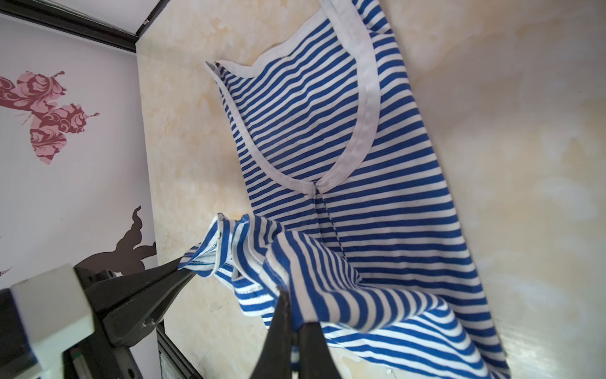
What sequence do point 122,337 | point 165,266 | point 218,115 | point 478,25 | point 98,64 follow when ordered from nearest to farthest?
point 478,25
point 122,337
point 165,266
point 218,115
point 98,64

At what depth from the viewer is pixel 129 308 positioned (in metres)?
0.173

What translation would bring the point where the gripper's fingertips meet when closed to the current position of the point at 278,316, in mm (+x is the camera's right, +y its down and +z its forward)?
(-5, -5, -18)

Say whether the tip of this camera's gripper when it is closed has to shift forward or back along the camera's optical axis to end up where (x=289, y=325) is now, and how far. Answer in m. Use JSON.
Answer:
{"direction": "back", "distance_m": 0.021}

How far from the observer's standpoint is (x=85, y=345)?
150 mm

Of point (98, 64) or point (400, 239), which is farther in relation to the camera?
point (98, 64)

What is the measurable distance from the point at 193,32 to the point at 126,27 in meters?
0.325

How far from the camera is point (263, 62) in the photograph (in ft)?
0.803

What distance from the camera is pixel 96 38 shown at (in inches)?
19.15

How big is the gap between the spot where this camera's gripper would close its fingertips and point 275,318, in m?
0.020

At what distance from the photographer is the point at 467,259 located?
146 mm

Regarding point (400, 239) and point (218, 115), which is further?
point (218, 115)

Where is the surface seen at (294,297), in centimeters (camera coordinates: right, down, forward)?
(-0.1, 4.3, 8.5)

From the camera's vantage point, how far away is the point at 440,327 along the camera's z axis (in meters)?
0.148

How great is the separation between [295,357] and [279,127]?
0.211 meters

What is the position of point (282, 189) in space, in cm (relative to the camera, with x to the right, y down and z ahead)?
(-1.6, 0.9, 25.1)

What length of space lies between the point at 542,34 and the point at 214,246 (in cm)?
24.1

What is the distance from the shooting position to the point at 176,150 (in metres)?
0.422

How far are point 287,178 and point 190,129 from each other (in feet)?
0.777

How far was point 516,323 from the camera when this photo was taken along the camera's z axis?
136 millimetres

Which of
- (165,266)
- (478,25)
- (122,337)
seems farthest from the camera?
(165,266)

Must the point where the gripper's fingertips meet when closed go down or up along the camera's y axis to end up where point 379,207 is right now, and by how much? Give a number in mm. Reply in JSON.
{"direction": "up", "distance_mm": 29}

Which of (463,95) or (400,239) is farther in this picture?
(400,239)

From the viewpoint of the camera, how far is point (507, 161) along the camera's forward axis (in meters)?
0.131

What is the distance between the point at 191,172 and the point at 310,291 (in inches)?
14.42

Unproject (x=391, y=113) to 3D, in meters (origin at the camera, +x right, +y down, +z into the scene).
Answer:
(0.076, -0.050, 0.168)

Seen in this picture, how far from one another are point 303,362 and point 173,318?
2.009 feet
